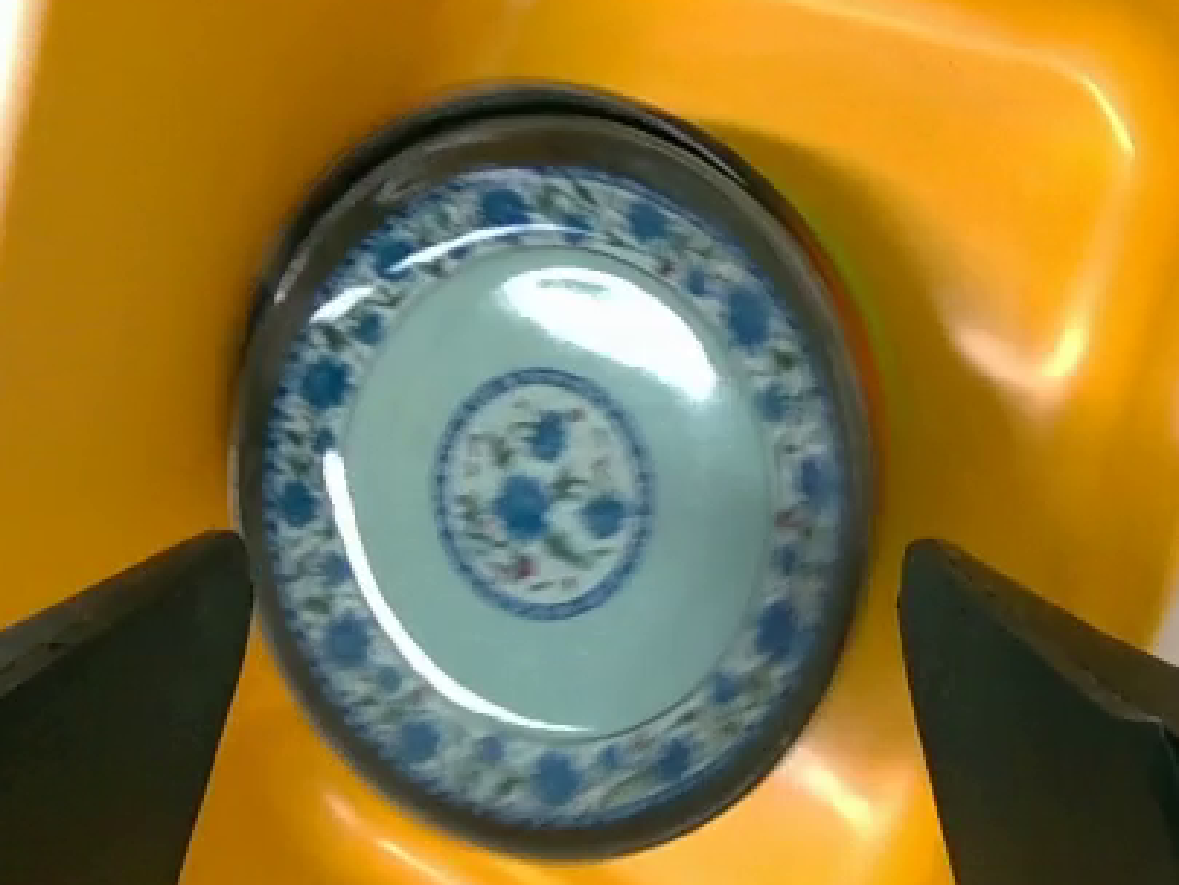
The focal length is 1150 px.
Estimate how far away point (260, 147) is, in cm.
26.2
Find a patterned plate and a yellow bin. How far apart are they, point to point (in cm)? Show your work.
Patterned plate: pixel (551, 449), depth ≈ 23.9 cm
Yellow bin: pixel (1037, 59), depth ≈ 24.0 cm
Offset in the image plane ≈ 13.1 cm
Depth offset = 24.0 - 23.9 = 0.1 cm
Total distance = √(offset in the image plane² + depth offset²) = √(13.1² + 0.1²) = 13.1 cm
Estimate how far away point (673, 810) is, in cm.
23.5
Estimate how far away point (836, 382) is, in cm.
21.7
